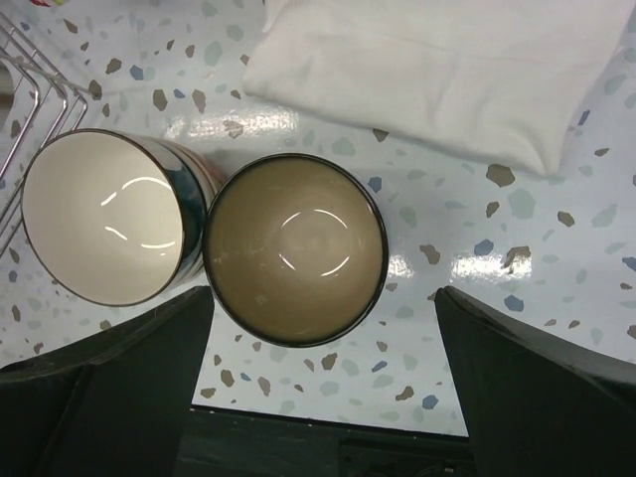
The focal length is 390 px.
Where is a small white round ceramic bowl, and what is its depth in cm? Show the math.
Location: (113, 206)
Edges: (22, 205), (201, 231)
Span in pixels = √((201 - 22)² + (231 - 205)²) = 181 px
Actual span ≈ 11.6 cm
Distance = focal length × actual span / span in pixels = 390 × 11.6 / 181 = 25.0 cm
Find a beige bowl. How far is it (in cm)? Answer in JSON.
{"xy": [296, 248], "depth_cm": 30.3}
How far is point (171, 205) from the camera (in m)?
0.265
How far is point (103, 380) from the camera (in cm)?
7.7
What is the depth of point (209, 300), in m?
0.143
